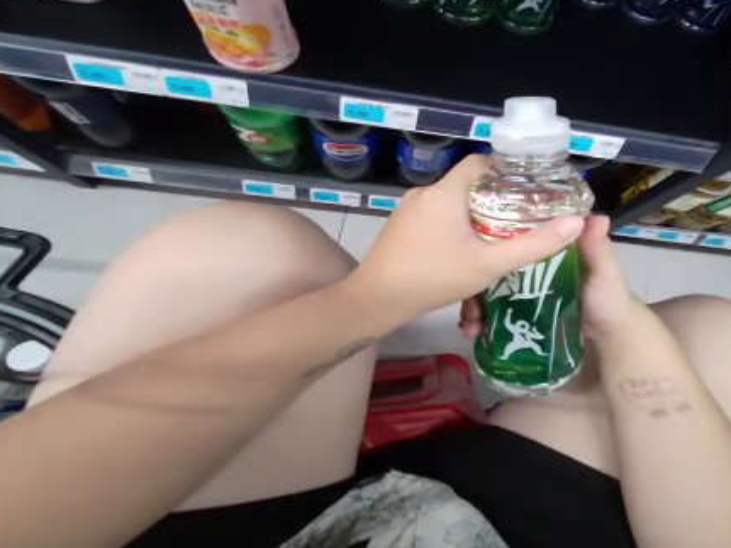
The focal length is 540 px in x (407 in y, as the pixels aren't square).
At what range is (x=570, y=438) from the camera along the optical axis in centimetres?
37.7

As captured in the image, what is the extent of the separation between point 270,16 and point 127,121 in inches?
17.42

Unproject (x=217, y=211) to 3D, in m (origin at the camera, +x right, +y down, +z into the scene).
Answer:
(-0.080, -0.049, 0.338)

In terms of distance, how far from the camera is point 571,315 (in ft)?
1.01

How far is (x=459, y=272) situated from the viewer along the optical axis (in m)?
0.26

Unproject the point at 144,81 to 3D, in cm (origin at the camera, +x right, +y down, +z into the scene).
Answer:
(-20.7, -25.1, 57.3)

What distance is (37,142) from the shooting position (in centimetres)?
88.8

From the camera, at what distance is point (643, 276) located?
0.96 m

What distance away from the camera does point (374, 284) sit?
10.96 inches

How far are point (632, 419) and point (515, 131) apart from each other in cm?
24.0

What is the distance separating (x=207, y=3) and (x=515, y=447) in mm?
537

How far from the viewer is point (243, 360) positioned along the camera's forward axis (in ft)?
0.90

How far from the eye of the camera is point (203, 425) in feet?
0.89

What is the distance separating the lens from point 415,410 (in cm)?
53.9

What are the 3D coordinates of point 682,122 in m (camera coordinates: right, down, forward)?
(0.754, -0.475, 1.111)
